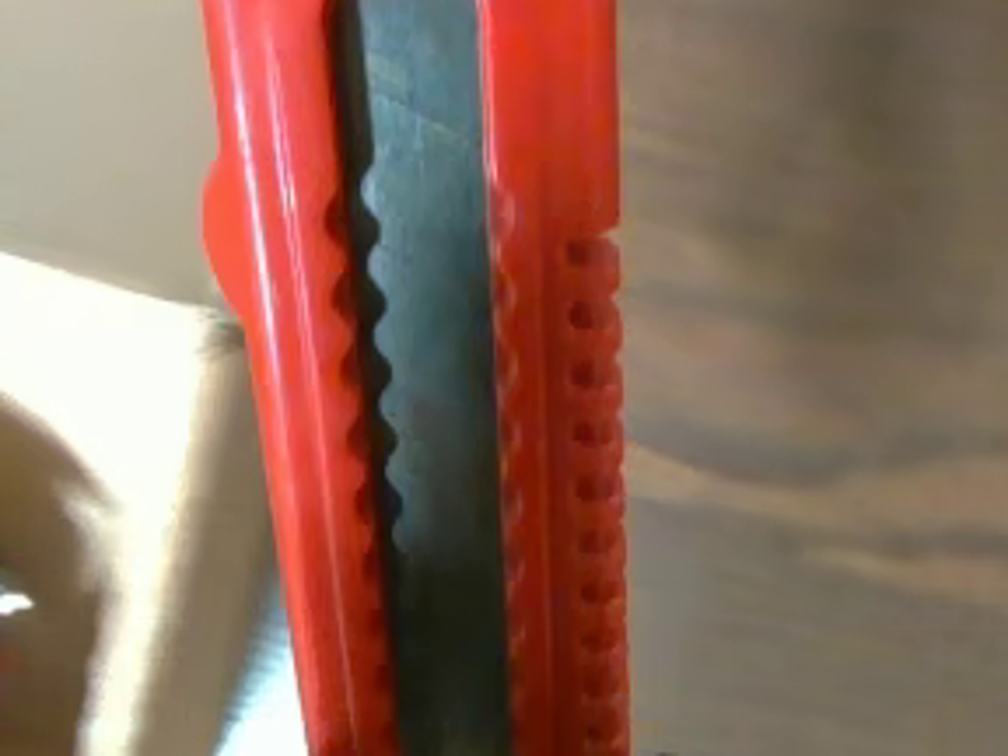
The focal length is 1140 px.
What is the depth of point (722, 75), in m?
0.242
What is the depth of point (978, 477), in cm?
25.8
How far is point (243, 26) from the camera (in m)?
0.065
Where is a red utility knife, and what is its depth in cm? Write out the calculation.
Position in the image: (414, 351)
Opposite edges: (267, 458), (620, 448)
Size in pixels = √((620 - 267)² + (458 - 448)²) = 353 px
True size ≈ 2.3 cm
Distance from the camera = focal length · true size / size in pixels = 1140 · 2.3 / 353 = 7.4 cm
